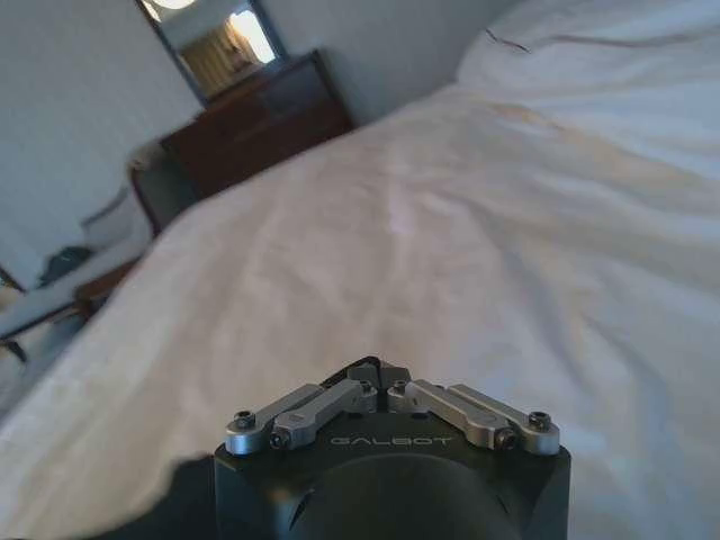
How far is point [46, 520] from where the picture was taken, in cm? 43.2
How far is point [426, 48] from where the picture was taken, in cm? 278.8
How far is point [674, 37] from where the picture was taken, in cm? 46.8
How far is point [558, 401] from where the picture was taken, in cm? 28.8
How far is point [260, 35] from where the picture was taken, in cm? 273.3
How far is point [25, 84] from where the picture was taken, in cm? 286.8
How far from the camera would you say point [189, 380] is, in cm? 53.0
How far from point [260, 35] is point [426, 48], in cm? 105.1
